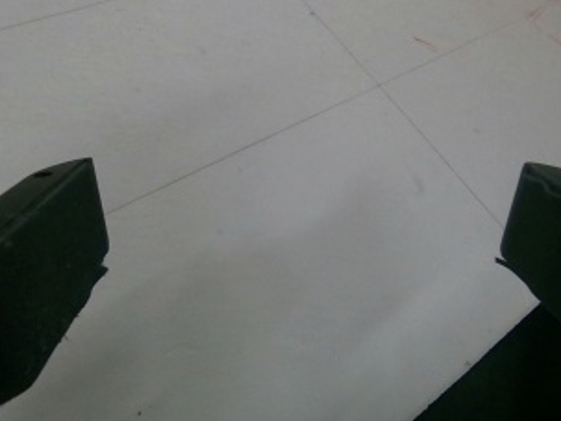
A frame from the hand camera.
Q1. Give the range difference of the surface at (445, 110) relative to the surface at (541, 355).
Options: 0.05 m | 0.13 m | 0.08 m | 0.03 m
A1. 0.05 m

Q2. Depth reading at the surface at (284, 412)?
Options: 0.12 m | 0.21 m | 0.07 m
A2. 0.12 m

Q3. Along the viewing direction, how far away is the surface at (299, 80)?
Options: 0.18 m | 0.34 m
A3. 0.18 m

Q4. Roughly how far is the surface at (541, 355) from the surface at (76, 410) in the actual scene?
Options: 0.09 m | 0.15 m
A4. 0.15 m

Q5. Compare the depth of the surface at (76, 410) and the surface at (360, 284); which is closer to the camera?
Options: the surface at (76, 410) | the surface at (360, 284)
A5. the surface at (76, 410)

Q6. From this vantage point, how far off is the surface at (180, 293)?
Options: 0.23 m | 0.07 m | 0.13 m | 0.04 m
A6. 0.13 m

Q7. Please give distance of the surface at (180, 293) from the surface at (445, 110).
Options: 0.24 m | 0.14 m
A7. 0.14 m

